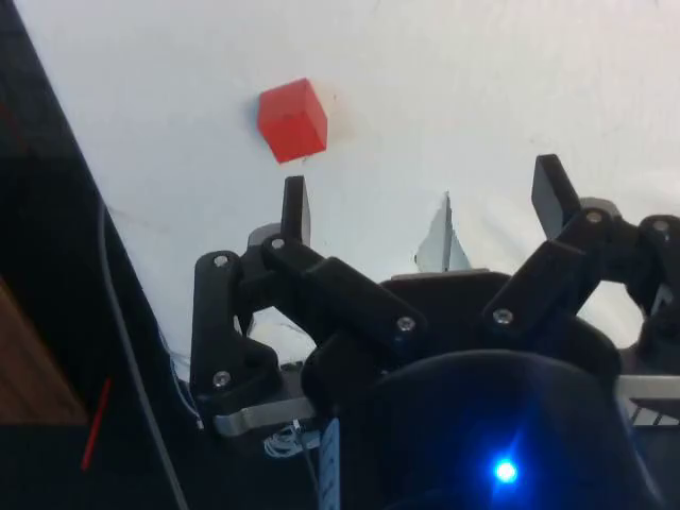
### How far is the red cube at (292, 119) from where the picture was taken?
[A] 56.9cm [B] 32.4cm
A

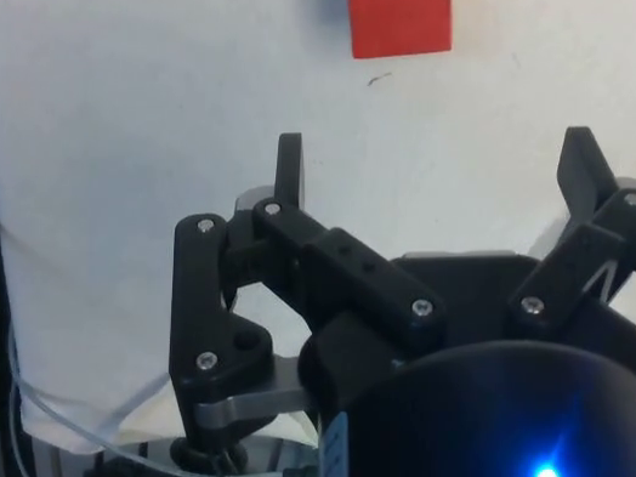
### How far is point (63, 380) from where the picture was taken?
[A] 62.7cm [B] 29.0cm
A

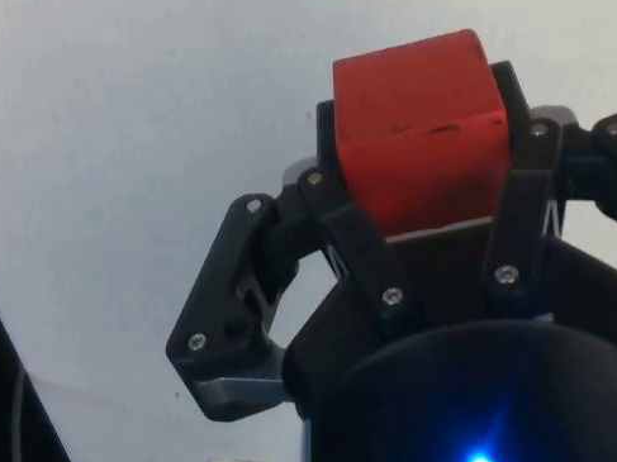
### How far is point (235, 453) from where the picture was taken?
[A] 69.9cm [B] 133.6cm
A

